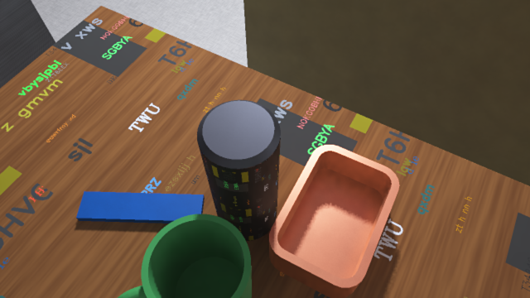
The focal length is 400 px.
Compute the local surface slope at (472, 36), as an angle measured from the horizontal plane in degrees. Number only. 90
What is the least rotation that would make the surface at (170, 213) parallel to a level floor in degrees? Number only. 0
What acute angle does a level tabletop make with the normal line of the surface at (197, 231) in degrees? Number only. 1
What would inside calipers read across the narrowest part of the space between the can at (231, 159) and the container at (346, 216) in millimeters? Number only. 5
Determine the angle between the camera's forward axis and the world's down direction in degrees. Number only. 32
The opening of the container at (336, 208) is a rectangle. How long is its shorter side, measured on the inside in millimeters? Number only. 65
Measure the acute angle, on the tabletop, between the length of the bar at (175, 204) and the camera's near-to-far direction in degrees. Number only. 88
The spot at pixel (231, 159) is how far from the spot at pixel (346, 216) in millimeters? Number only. 158
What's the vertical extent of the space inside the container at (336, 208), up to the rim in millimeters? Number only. 32
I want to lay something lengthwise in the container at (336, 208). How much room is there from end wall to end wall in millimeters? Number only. 101
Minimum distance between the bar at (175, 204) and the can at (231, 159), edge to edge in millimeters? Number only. 14
